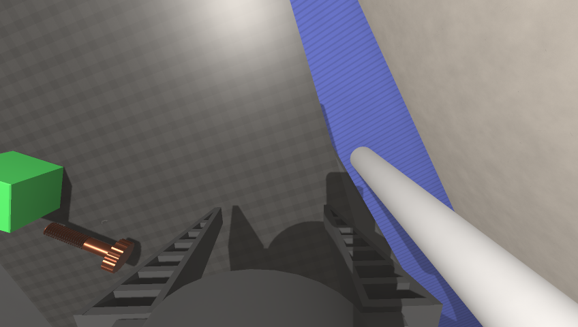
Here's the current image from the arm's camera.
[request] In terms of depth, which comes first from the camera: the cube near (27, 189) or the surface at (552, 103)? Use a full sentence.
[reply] Of the cube near (27, 189) and the surface at (552, 103), the camera is closer to the cube near (27, 189).
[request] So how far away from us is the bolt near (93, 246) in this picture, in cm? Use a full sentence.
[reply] The z-distance from the camera to the bolt near (93, 246) is 18.0 centimeters.
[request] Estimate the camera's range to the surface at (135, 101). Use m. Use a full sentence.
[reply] Looking through the camera, the surface at (135, 101) is about 0.163 meters away.
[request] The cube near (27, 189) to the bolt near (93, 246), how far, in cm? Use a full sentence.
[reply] The vector from the cube near (27, 189) to the bolt near (93, 246) has a length of 5.6 centimeters.
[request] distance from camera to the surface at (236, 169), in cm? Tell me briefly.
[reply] The surface at (236, 169) is at a depth of 17.7 centimeters.
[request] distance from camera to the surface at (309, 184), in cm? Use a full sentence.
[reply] Relative to the camera, the surface at (309, 184) sits at a depth of 18.0 centimeters.
